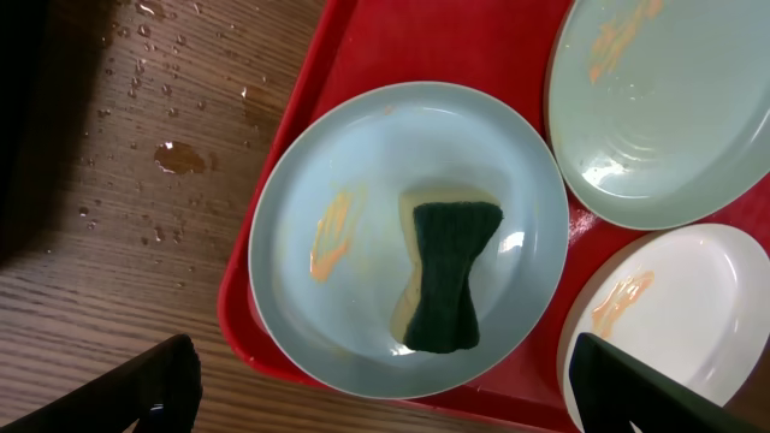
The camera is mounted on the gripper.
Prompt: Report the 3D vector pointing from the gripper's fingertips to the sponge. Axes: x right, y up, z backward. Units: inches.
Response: [1.4, 1.1, -4.2]

